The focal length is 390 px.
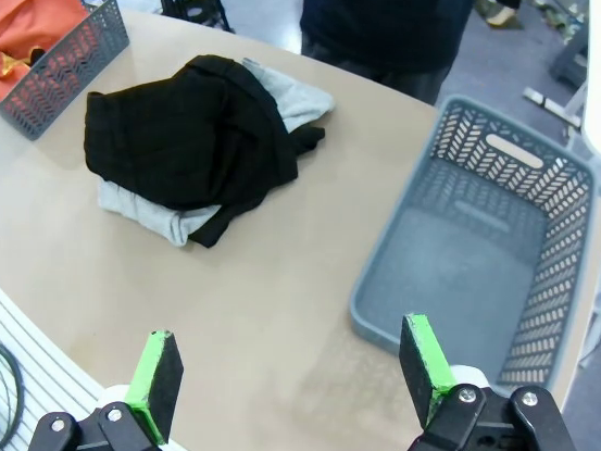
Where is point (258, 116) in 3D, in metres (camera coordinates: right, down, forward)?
(-0.054, -0.137, 0.486)

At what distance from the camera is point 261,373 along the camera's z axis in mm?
443

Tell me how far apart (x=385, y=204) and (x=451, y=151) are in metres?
0.124

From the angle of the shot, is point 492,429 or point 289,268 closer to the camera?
point 492,429

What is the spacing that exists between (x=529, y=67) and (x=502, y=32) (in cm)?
30.8

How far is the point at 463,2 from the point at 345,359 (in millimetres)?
640

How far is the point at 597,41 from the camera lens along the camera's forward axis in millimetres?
693

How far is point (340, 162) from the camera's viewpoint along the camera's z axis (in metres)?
0.552

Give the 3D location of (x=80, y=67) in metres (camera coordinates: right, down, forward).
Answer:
(-0.402, -0.289, 0.608)

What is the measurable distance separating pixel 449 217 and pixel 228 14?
198.0 centimetres

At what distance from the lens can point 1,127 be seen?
0.626 m

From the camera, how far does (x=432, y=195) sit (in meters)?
0.523

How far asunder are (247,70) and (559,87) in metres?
2.021

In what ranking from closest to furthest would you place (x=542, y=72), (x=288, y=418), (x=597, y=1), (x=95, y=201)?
(x=288, y=418) → (x=95, y=201) → (x=597, y=1) → (x=542, y=72)

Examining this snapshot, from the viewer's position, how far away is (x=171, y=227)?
0.466m

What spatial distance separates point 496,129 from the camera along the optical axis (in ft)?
1.457

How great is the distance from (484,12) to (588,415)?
2.206 metres

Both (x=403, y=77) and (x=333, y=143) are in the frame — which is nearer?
(x=333, y=143)

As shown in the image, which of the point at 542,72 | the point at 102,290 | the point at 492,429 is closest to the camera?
the point at 492,429

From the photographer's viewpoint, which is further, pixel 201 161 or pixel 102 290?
pixel 102 290

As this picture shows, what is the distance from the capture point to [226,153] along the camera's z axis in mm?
464

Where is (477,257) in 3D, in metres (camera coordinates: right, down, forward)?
(0.233, 0.041, 0.485)

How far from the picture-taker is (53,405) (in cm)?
42.6
